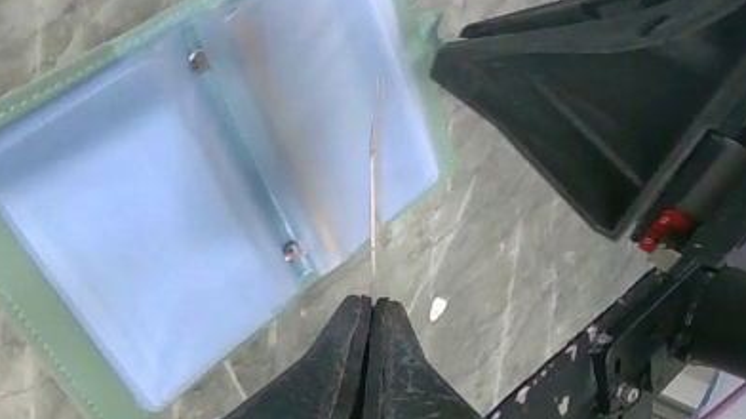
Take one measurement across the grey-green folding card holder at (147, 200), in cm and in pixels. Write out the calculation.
Actual size ≈ 10.0 cm
Opposite edges: (132, 30), (281, 309)
Size in pixels = √((281 − 132)² + (309 − 30)²) = 316 px
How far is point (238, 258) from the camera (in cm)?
23.5
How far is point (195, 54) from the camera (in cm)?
21.4
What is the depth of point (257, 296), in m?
0.24
